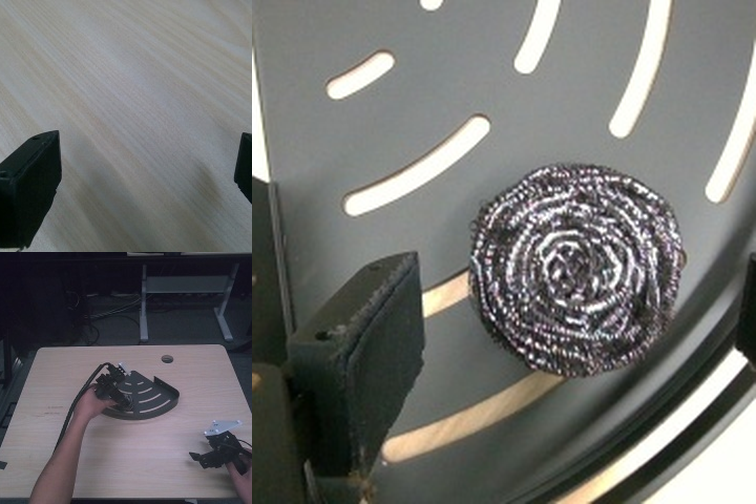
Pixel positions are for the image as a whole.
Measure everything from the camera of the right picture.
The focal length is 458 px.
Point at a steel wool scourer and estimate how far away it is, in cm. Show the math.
Pixel: (576, 270)
Edges: (568, 377), (584, 165)
Size in the image = √((584 − 568)² + (377 − 165)²) = 213 px
Actual size ≈ 5.6 cm
Distance = focal length × actual size / size in the image = 458 × 5.6 / 213 = 12.0 cm
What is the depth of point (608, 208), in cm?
11.7
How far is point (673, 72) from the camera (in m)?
0.16
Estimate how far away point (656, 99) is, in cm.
16.3
